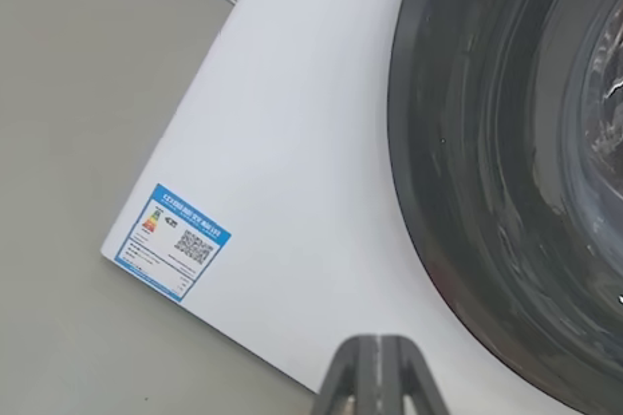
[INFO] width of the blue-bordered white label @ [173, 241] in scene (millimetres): 66
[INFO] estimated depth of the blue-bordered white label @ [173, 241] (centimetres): 53.6
